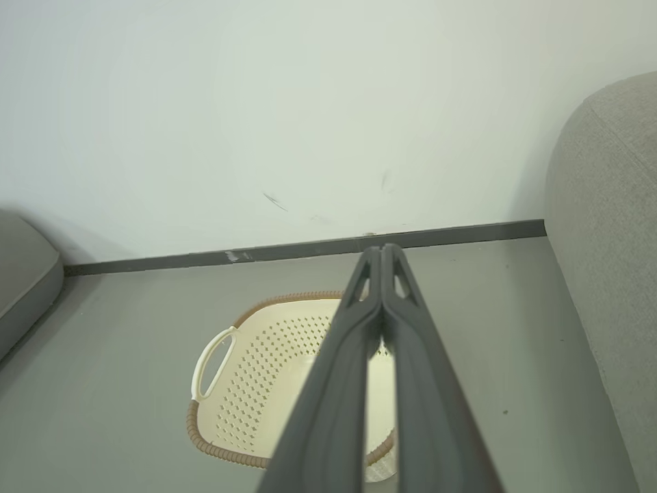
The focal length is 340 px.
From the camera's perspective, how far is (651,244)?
0.790 feet

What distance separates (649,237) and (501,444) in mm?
326

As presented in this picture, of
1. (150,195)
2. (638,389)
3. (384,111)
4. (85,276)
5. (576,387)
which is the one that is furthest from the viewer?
(85,276)

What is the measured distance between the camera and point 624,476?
1.148 ft

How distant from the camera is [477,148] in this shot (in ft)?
1.834

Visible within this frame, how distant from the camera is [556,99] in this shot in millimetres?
473

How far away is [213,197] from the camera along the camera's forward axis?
2.587ft

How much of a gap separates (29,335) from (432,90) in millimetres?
1197

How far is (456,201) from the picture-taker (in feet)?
2.110

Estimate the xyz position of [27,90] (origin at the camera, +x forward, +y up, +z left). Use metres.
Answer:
(0.704, 0.310, 0.598)

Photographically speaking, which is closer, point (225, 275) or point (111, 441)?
point (111, 441)

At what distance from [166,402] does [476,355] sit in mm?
569

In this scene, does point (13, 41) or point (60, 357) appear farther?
point (60, 357)

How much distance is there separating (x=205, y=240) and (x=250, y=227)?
5.84 inches

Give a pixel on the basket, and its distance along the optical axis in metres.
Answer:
(254, 370), 0.568 metres

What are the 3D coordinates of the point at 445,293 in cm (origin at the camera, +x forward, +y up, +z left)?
(63.2, -9.0, -22.7)

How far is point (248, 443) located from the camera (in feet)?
1.677

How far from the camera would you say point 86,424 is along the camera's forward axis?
686mm
